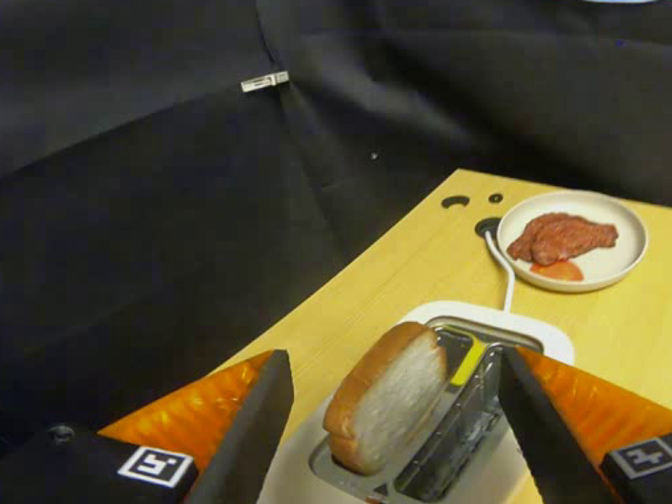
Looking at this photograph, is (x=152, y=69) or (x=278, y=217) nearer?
(x=152, y=69)

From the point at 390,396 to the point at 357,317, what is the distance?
1.080 ft

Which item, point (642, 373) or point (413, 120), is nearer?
point (642, 373)

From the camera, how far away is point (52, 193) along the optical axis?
0.600 m

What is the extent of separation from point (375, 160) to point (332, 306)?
44.0 cm

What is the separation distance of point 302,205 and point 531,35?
58.3cm

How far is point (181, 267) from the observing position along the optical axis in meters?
0.781

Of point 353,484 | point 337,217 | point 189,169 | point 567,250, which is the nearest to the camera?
point 353,484

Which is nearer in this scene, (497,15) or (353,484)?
(353,484)

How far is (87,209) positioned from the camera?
2.109 feet

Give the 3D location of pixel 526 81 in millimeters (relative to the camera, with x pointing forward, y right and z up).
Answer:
(561, 283, 288)

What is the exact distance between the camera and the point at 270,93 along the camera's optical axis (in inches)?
31.02

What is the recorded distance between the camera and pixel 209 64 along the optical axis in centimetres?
69.3

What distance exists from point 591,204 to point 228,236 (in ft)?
2.071

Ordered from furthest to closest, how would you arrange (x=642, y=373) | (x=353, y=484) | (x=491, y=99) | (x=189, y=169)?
(x=189, y=169) > (x=491, y=99) > (x=642, y=373) > (x=353, y=484)

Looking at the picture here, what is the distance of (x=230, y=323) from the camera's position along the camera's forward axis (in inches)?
34.48

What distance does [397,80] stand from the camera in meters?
0.721

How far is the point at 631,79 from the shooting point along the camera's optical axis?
44.6cm

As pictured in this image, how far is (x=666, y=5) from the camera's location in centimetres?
34.1

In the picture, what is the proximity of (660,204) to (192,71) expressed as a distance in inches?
32.36

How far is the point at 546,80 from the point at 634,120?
149mm

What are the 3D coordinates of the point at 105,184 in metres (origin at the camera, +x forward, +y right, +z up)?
(0.650, -0.388, 0.111)

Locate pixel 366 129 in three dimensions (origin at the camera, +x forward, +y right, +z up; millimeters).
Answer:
(807, 56, 269)
